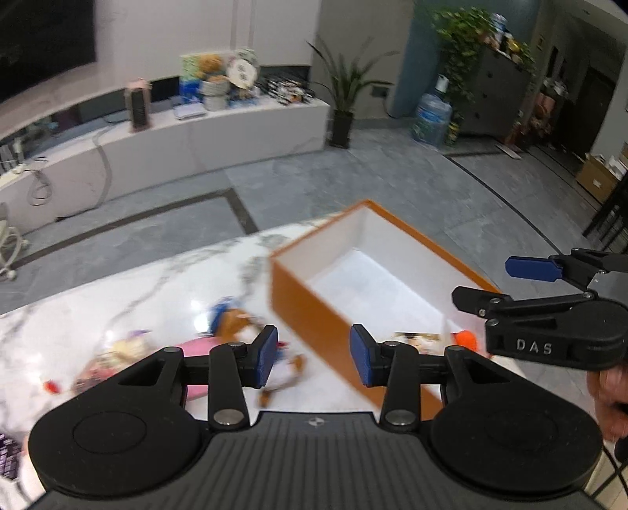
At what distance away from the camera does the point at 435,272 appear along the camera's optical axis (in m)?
0.438

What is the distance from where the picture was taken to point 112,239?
1.016 meters

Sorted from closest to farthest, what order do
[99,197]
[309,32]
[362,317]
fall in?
[362,317]
[99,197]
[309,32]

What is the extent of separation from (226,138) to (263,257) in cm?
108.5

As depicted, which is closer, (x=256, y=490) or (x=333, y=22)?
(x=256, y=490)

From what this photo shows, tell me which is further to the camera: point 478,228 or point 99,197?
point 478,228

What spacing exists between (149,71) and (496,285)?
193.2cm

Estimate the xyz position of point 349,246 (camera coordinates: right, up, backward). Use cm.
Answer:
(6.2, 3.0, -52.4)

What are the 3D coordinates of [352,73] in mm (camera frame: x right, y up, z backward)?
(212, 1082, -1410)

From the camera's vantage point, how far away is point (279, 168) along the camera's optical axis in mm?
1494

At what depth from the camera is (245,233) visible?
3.714 ft

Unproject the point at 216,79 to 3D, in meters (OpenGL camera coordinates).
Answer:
(-0.477, 0.888, -1.155)

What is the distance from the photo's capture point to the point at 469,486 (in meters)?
0.038

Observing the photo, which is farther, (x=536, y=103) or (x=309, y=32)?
(x=536, y=103)

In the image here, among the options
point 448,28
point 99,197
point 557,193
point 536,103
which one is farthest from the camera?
point 536,103

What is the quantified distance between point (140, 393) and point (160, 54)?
1602mm

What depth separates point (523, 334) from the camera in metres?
0.115

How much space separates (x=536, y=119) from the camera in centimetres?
313.7

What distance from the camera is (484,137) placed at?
2.640m

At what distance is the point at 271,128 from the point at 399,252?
48.27 inches

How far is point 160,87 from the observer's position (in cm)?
119.1

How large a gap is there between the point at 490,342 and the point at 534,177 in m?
3.002

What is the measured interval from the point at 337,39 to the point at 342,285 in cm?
169.5
